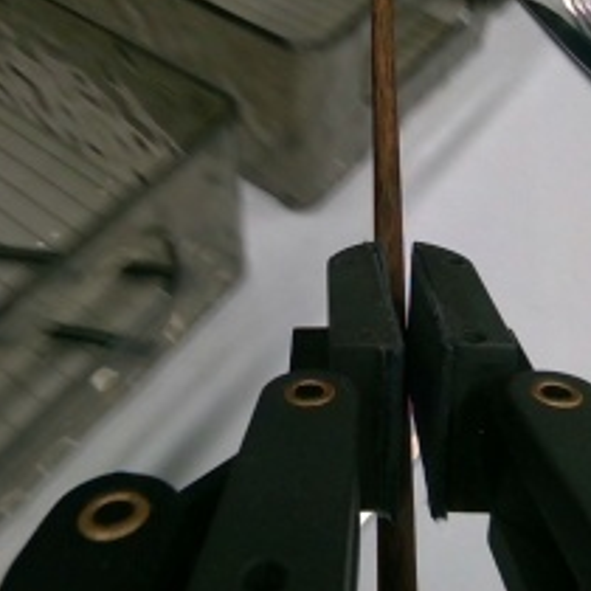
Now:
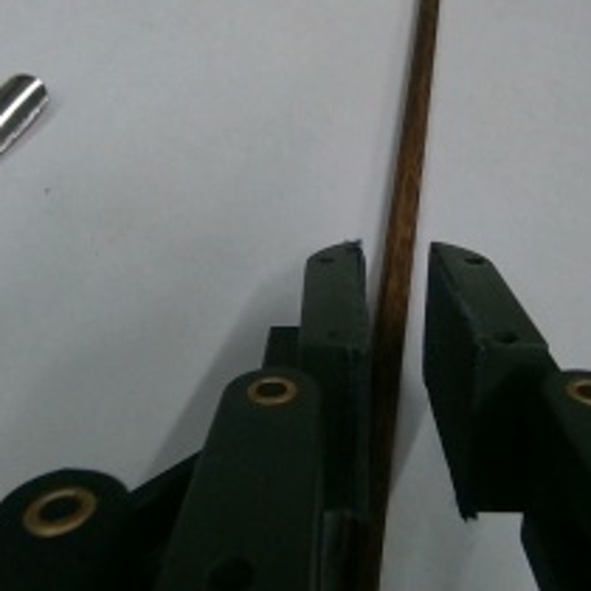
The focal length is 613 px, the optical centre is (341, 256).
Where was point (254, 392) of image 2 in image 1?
on the gripper
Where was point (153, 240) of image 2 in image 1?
hidden
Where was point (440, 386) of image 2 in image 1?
on the gripper
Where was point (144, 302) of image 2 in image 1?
hidden
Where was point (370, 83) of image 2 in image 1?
out of view
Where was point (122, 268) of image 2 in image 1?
hidden
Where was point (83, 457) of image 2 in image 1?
out of view
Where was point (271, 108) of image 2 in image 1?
out of view
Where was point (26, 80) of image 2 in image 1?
hidden
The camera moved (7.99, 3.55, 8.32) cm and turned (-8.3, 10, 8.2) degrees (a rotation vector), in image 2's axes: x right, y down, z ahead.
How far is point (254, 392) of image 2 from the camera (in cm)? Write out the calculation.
Same point in image 1: it moves with the camera, so can't triangulate
Depth by eye ≈ 6.9 cm
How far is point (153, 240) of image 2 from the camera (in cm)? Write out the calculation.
Same point in image 1: hidden, so can't triangulate
Depth by eye ≈ 12.3 cm
